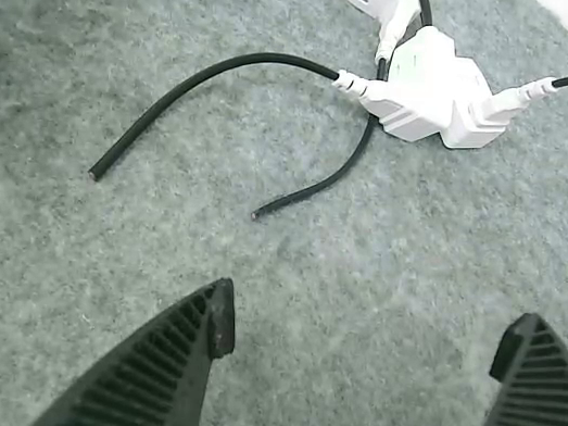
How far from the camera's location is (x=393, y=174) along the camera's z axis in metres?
0.22

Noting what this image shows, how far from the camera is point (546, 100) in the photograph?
301 millimetres

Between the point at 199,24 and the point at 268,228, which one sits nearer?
the point at 268,228

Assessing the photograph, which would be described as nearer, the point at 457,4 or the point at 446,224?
the point at 446,224

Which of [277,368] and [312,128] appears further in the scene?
[312,128]

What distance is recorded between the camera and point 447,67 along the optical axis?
0.24m

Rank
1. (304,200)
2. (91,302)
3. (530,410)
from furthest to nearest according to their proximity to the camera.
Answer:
(304,200) > (91,302) > (530,410)

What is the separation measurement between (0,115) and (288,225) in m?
0.11

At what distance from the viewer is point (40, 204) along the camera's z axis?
167mm

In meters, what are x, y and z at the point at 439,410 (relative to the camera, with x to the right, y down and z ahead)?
(0.056, 0.072, 0.184)

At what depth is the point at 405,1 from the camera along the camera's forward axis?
9.95 inches

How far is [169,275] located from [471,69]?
6.90 inches

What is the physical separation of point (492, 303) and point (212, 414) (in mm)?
130

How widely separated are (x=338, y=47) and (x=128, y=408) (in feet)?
0.67

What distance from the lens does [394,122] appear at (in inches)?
8.86

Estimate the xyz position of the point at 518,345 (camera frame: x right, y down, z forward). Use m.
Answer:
(0.050, 0.028, 0.109)

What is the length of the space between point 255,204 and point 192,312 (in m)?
0.08

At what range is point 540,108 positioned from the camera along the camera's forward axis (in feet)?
0.96

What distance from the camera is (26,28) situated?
193 mm

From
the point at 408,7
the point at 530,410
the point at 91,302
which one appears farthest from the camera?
the point at 408,7

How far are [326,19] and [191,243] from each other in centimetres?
14.5

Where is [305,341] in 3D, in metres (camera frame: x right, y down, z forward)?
(0.007, 0.044, 0.171)

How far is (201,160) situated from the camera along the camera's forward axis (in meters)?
0.19
